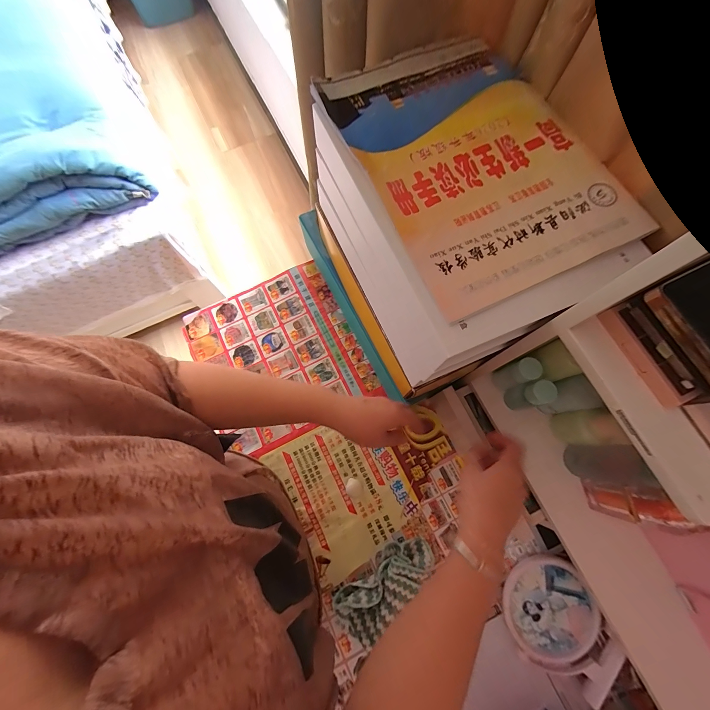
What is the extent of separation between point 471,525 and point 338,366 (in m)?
0.317

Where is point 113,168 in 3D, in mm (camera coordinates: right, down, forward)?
(-571, -440, 729)

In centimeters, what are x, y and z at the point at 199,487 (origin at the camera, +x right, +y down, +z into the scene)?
(-11.1, 9.5, 22.1)

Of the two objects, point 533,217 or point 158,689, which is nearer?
point 158,689

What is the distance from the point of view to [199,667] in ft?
0.510

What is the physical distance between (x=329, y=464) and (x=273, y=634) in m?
0.299

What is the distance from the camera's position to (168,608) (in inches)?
6.55

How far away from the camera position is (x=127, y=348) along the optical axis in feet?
0.910

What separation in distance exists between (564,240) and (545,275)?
39 millimetres

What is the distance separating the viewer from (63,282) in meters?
0.895

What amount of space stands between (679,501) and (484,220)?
24.2 centimetres

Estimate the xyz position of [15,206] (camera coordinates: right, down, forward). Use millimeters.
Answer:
(-798, -349, 724)

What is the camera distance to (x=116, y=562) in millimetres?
156

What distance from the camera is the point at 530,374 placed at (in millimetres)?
362

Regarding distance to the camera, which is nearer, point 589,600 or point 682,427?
point 682,427

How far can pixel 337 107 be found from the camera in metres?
0.301

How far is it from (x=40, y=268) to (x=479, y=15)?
1.124 meters

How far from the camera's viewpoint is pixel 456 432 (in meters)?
0.502

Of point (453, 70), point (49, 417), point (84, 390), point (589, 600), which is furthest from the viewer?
point (589, 600)

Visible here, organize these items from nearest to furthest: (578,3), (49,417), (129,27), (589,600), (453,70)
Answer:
(49,417)
(578,3)
(453,70)
(589,600)
(129,27)

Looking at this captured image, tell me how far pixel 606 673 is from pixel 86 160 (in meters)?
1.278

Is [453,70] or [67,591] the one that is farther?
[453,70]

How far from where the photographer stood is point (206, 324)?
55.6 cm
